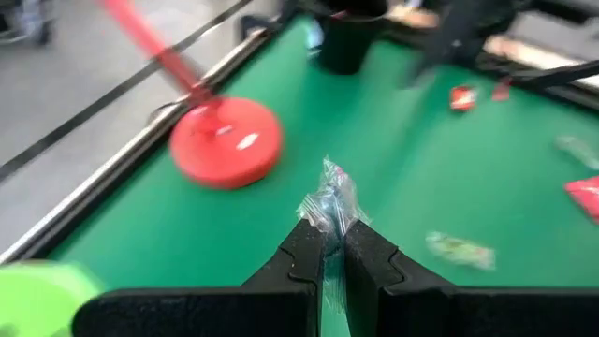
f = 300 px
Q1. Depth estimate for the surface at (x=92, y=90), please. Measure in inches.
A1. about 63.9 inches

Q2. Depth estimate for the surface at (x=134, y=323), please. Measure in inches.
A2. about 1.4 inches

Q3. Depth estimate for the surface at (x=162, y=78), please. Measure in inches.
A3. about 68.1 inches

Q4. Depth estimate for the surface at (x=203, y=222), please. Measure in inches.
A4. about 14.6 inches

Q5. Depth estimate for the surface at (x=231, y=88), please. Measure in inches.
A5. about 20.1 inches

Q6. Depth estimate for the surface at (x=342, y=213), please. Measure in inches.
A6. about 3.8 inches

Q7. How far off is the surface at (x=134, y=323) from the surface at (x=231, y=88)? Measure in inches.
A7. about 20.1 inches

